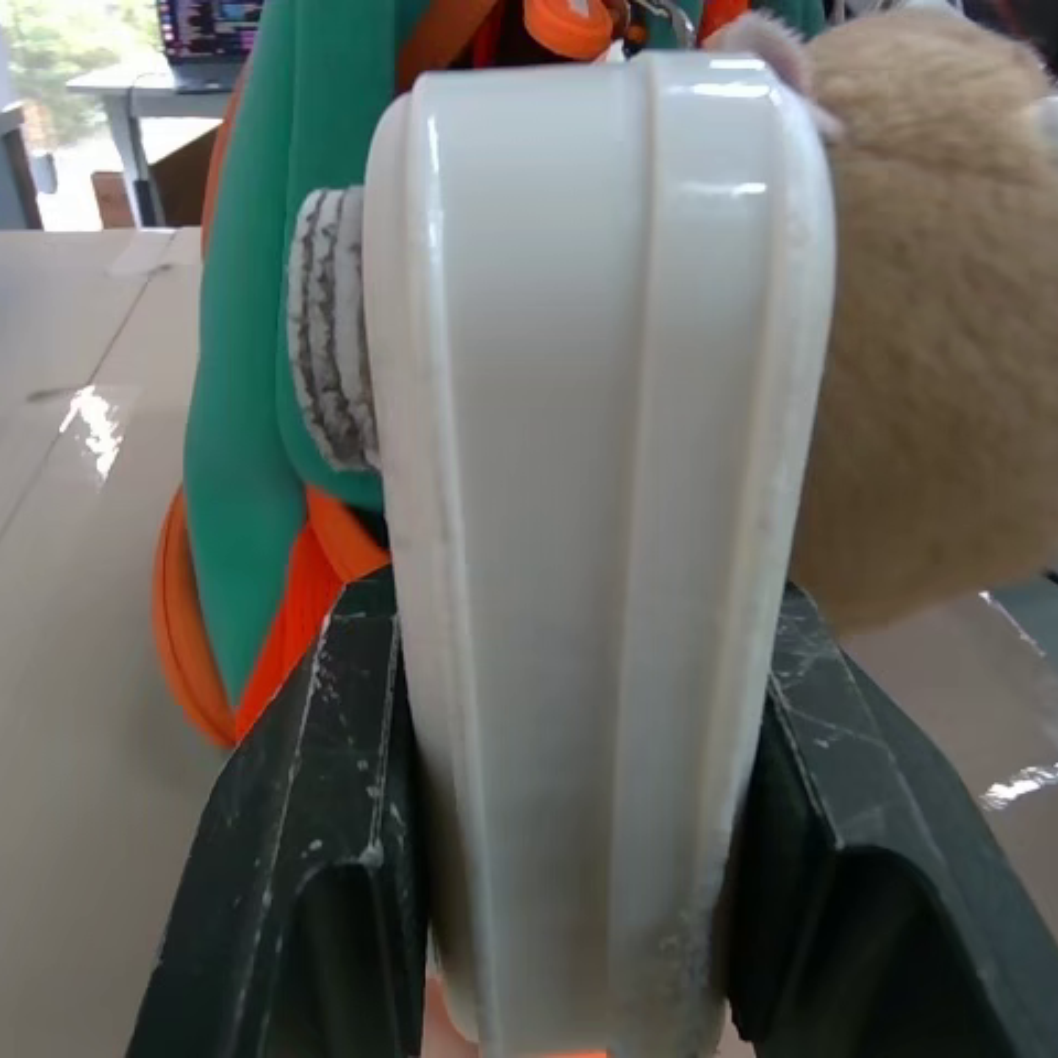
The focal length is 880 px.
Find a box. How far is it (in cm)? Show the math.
Location: (607, 439)
Edges: (393, 555), (787, 555)
Size in pixels = 787 - 393 = 394 px
Actual size ≈ 2.6 cm
Distance from the camera = focal length · actual size / size in pixels = 880 · 2.6 / 394 = 5.8 cm
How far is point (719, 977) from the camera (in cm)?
6.7
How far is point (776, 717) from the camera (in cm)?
6.1
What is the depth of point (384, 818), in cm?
5.6
